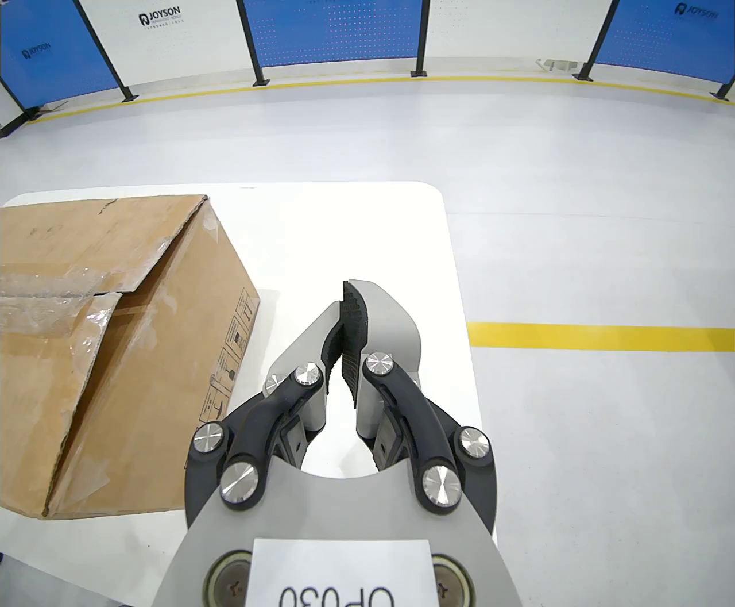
Now find how far the spot at pixel (290, 80) is from the spot at pixel (55, 155).
(A) 5.1 m (B) 2.1 m (C) 3.3 m (D) 8.0 m

B

What's the range from the camera to the spot at pixel (453, 14)?
(A) 4.1 m (B) 0.9 m (C) 2.0 m

C

How far is the spot at pixel (453, 14) away from the spot at pixel (232, 133)?
(A) 2.0 m (B) 3.5 m

A

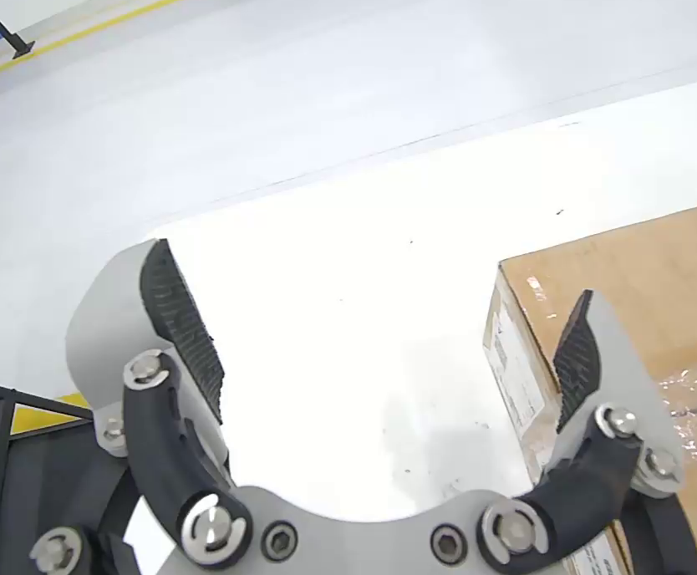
Now find how far the spot at pixel (312, 124) is from the spot at pixel (211, 73).
(A) 0.7 m (B) 0.4 m

A

What's the range from the camera to the spot at pixel (72, 228)?
(A) 1.6 m (B) 12.4 m (C) 6.2 m (D) 3.1 m

A

How far is the spot at pixel (72, 228) away from the spot at pixel (438, 409)?
(A) 1.7 m (B) 2.6 m

A

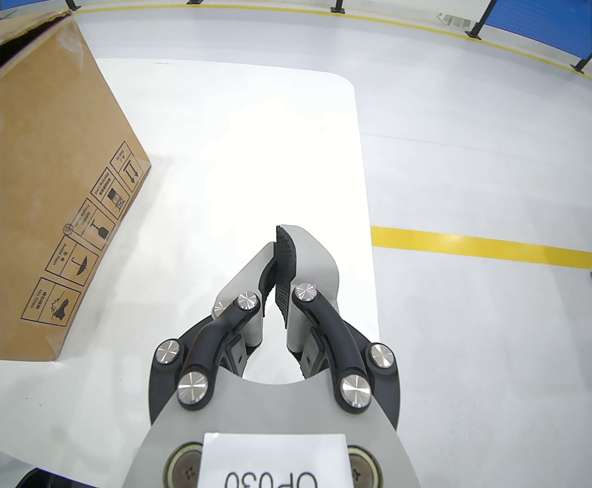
Now find how far the spot at pixel (395, 91) is from the spot at pixel (234, 235).
(A) 3.9 m (B) 1.2 m (C) 1.8 m (D) 2.6 m

C

What's the range from the camera to the spot at pixel (395, 91)?
(A) 1.5 m (B) 5.9 m (C) 11.9 m (D) 2.9 m

A

How far is the spot at pixel (427, 261) away from the spot at pixel (450, 118)?
(A) 0.3 m (B) 0.5 m (C) 1.1 m (D) 0.7 m

C

